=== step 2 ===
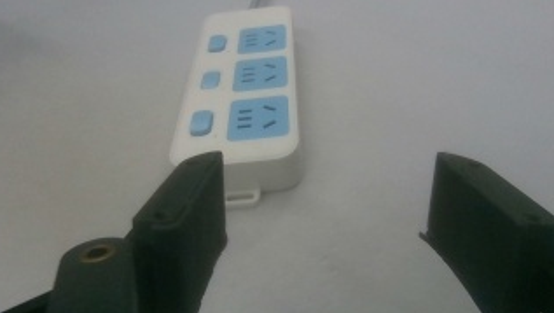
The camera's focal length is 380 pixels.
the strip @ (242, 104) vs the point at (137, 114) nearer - The strip @ (242, 104)
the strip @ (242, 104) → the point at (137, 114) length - 10.0cm
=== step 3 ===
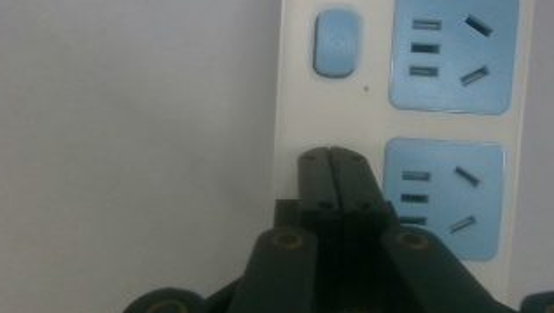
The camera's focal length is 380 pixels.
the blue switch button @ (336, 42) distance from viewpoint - 10.3cm
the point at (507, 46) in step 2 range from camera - 27.9cm
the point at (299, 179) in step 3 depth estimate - 8.3cm
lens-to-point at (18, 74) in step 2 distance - 34.4cm
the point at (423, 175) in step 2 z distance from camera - 21.2cm
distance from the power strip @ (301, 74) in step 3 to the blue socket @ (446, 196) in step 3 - 5.4cm
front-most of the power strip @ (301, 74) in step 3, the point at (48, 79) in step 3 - The power strip @ (301, 74) in step 3
